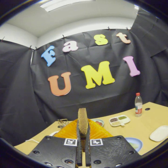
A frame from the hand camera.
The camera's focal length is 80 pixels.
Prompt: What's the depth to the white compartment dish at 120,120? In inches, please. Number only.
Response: 19.4

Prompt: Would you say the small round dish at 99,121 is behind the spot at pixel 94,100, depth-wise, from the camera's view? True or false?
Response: False.

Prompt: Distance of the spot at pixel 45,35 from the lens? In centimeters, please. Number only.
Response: 121.0

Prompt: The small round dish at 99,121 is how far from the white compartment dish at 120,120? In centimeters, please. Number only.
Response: 19.0

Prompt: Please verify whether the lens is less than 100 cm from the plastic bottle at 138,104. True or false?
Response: True.

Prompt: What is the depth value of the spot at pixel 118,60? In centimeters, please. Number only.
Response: 86.2

